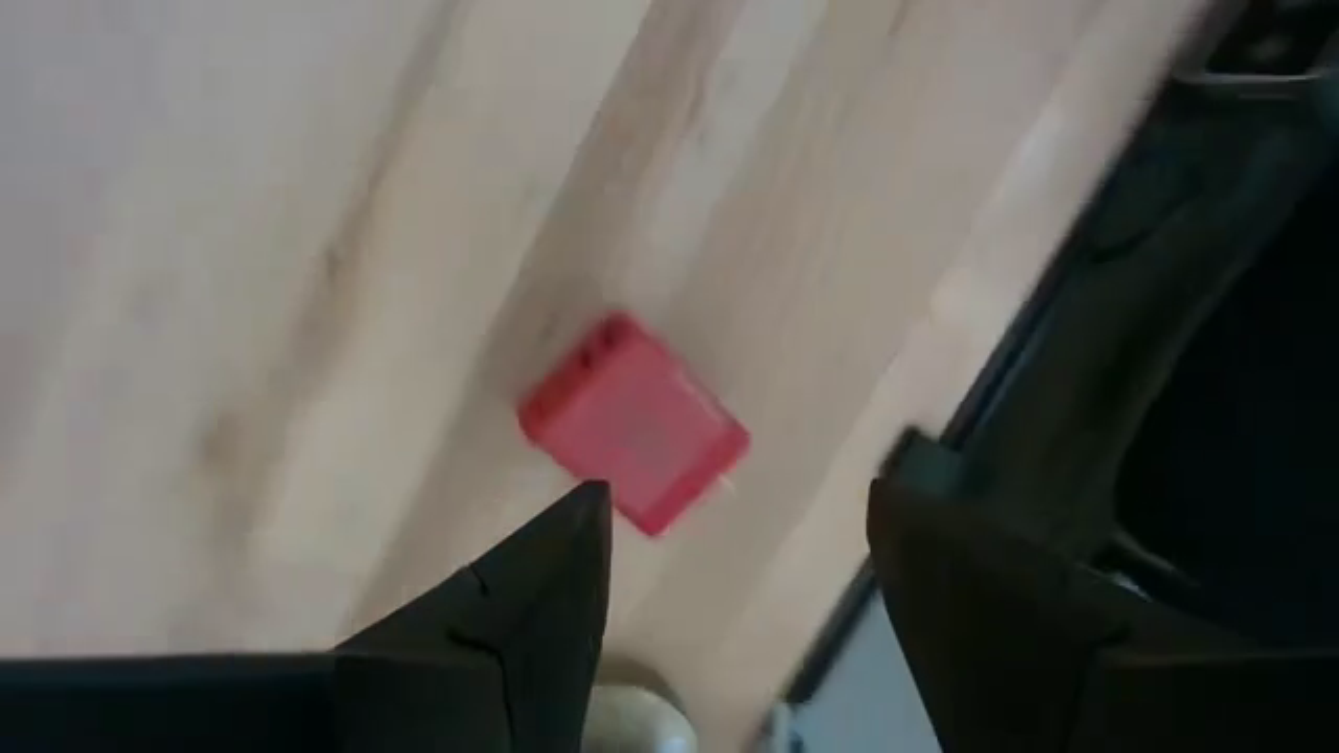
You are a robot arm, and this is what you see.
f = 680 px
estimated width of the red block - 6 cm
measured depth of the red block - 20 cm
